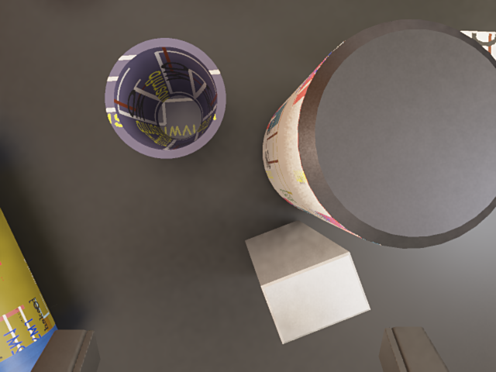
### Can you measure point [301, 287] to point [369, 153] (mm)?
49

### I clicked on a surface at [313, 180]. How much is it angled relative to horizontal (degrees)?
45

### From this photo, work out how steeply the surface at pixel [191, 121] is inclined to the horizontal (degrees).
0

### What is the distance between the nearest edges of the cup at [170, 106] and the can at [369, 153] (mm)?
22

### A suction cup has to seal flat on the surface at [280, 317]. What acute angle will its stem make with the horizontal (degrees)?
90

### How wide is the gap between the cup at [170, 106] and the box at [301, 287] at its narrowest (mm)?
50

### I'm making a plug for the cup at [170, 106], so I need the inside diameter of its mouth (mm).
40

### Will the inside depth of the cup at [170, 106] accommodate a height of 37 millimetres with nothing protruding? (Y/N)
Y.

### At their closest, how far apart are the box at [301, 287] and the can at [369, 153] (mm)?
6

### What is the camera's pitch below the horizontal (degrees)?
86

